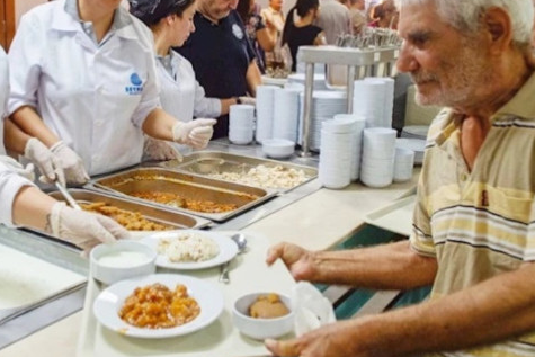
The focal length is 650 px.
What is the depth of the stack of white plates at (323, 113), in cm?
269.7
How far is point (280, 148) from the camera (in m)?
2.725
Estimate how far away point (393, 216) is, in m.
2.031
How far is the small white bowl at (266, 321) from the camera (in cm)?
115.5
